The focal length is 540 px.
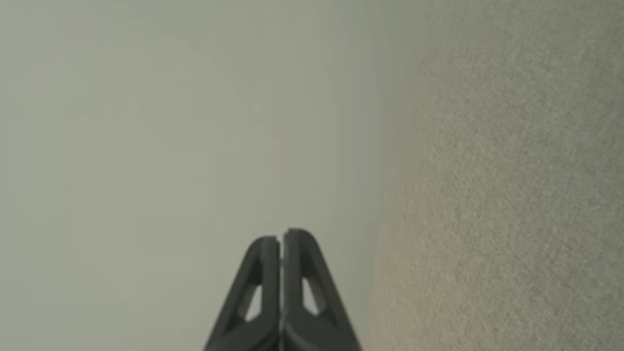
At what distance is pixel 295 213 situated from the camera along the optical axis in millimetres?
887

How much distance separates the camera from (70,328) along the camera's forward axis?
0.96 metres

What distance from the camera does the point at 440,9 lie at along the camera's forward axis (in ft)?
1.15

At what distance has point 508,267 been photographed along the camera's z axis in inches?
10.06

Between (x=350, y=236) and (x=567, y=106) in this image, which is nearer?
(x=567, y=106)

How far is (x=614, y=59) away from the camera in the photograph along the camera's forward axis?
0.617 ft

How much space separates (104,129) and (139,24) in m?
0.17

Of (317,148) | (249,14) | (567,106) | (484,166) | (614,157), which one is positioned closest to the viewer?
(614,157)

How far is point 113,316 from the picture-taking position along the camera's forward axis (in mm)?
959

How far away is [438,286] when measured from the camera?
1.126 feet

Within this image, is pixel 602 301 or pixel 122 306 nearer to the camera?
pixel 602 301

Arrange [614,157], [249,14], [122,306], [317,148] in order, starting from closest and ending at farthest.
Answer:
[614,157] < [249,14] < [317,148] < [122,306]

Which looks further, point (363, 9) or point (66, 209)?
point (66, 209)

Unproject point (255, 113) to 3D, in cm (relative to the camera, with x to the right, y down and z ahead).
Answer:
(-8.3, -9.2, 79.1)

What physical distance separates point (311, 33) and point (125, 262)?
494 millimetres

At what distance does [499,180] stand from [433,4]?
0.508ft

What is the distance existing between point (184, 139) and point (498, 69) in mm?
603

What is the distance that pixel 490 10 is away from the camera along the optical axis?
276 millimetres

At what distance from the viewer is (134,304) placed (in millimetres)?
949

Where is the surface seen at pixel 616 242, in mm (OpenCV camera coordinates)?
(102, 22, 187)

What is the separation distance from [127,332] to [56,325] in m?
0.12

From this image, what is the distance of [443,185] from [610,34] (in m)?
0.15

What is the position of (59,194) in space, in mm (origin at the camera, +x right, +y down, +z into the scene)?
(-394, 30, 820)
